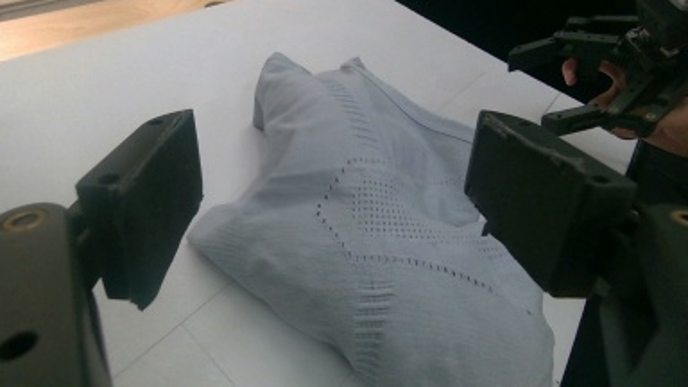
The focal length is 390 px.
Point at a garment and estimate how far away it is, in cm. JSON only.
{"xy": [377, 226], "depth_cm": 21.0}
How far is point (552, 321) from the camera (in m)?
0.29
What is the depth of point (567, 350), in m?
0.28
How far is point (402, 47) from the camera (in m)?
0.53
